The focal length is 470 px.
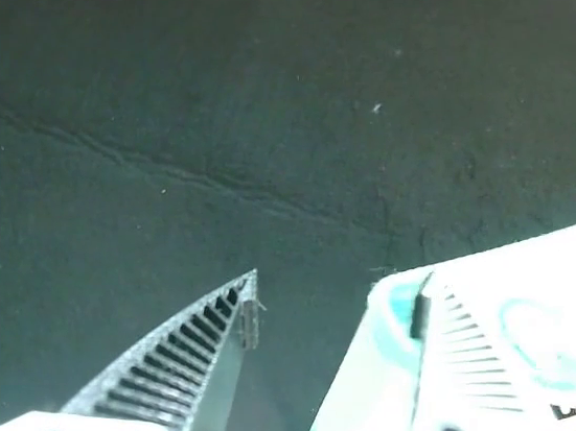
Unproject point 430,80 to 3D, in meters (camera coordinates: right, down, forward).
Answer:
(0.094, -0.090, 0.316)

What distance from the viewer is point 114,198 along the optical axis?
29.5 cm

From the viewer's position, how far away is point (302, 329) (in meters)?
0.298

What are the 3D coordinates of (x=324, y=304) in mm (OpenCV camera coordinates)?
(23, 56, 300)

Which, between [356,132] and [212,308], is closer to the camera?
[212,308]

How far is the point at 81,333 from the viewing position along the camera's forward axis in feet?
0.939

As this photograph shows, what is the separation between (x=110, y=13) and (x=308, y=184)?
0.166m

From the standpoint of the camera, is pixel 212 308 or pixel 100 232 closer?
pixel 212 308

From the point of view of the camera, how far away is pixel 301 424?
29.6 cm

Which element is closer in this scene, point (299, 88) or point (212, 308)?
point (212, 308)

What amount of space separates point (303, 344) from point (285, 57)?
184 millimetres

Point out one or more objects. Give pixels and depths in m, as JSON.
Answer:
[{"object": "black cloth", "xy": [282, 124], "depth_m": 0.304}]

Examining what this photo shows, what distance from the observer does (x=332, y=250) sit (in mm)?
302

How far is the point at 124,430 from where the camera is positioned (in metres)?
0.079

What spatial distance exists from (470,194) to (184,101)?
19.6cm

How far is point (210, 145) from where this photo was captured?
300mm

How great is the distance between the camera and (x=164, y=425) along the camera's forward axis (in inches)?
3.37

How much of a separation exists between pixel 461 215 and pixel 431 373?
23.9 centimetres
